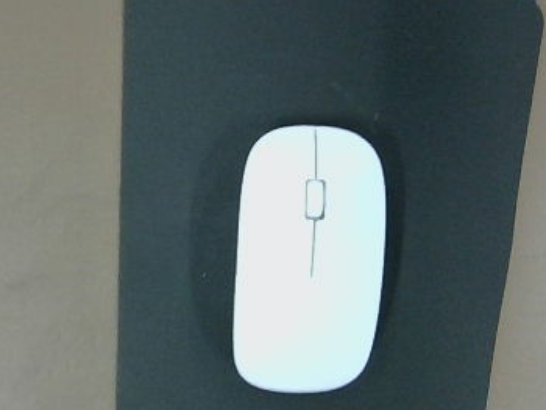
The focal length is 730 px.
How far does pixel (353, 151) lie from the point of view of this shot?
Around 283 millimetres.
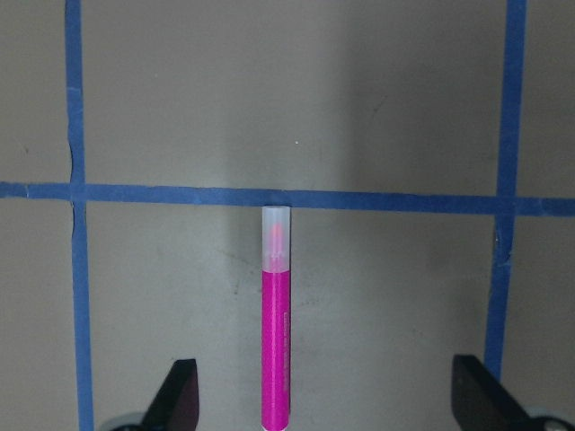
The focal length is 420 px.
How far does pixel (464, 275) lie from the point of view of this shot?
Around 230 millimetres.
